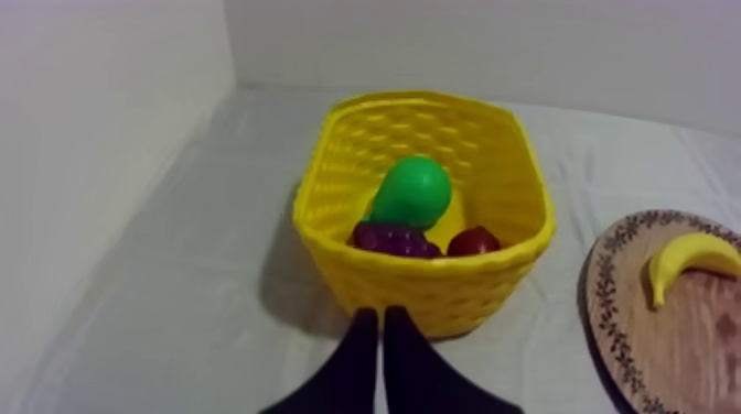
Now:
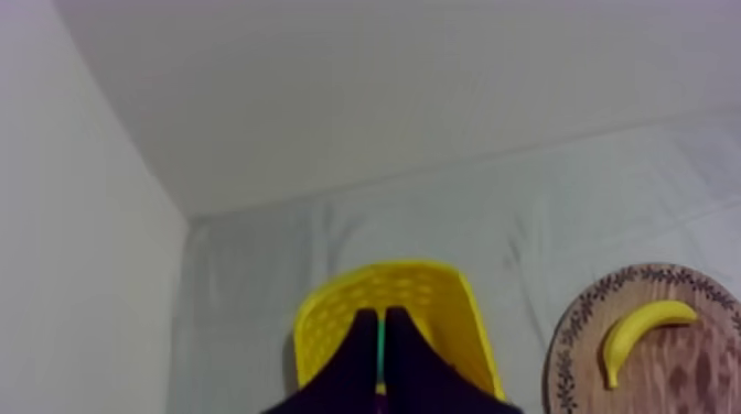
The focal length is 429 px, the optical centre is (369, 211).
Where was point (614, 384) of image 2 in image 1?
[660, 302]
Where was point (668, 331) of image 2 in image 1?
[715, 279]
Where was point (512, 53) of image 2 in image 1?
[588, 4]
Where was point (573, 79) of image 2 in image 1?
[640, 52]
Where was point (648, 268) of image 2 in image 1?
[696, 218]
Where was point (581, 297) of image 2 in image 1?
[627, 218]
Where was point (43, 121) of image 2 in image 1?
out of view
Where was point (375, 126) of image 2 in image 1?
[449, 33]
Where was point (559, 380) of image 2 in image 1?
[599, 279]
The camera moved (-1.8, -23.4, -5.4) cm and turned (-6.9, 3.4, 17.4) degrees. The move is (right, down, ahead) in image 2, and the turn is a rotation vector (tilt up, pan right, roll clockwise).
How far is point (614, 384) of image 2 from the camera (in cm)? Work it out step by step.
In image 1: (660, 302)
Lens distortion: too large to triangulate
Depth by eye: about 39.7 cm
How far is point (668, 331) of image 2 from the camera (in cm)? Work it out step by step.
In image 1: (715, 279)
Lens distortion: too large to triangulate
Depth by eye: about 42.4 cm
